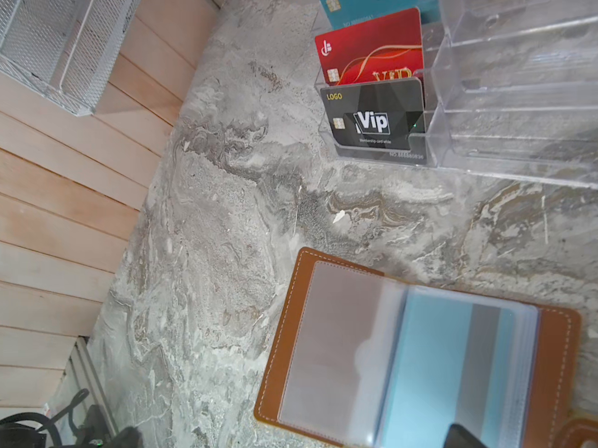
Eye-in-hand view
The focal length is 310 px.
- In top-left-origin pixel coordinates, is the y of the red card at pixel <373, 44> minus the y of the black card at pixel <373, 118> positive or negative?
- Negative
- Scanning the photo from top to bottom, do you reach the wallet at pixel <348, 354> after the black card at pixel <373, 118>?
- Yes
